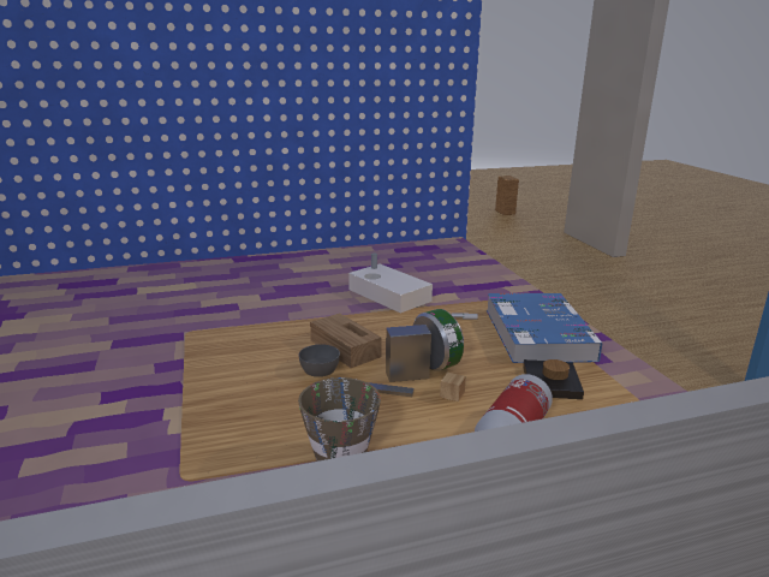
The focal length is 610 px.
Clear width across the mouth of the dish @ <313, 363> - 5.6 cm
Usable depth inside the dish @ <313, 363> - 1.9 cm
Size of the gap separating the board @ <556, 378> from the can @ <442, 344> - 9.2 cm
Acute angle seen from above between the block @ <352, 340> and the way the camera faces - 39 degrees
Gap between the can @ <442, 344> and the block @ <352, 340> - 4.4 cm
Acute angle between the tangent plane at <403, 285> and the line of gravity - 90 degrees
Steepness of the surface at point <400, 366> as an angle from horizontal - 90 degrees
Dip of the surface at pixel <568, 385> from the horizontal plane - 3 degrees
